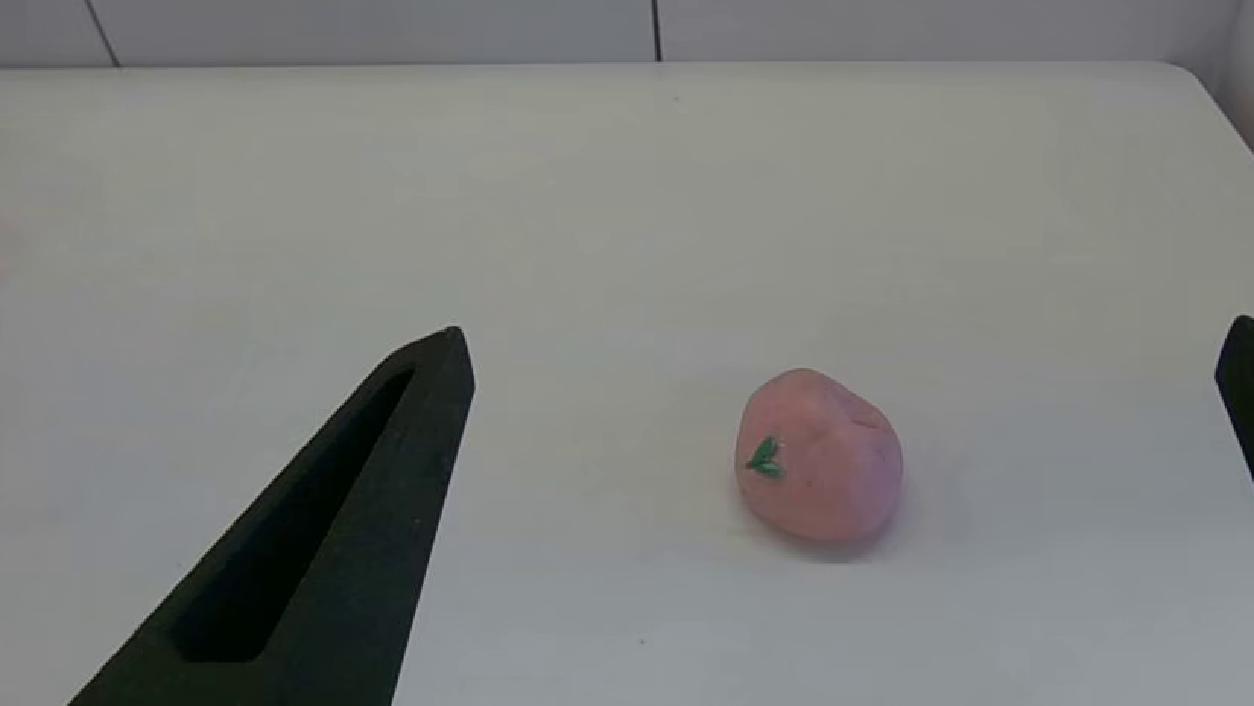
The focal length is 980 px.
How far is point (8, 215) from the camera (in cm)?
52.6
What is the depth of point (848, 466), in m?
0.306
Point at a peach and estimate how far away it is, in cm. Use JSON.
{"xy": [821, 455], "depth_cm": 30.7}
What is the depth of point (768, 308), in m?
0.439
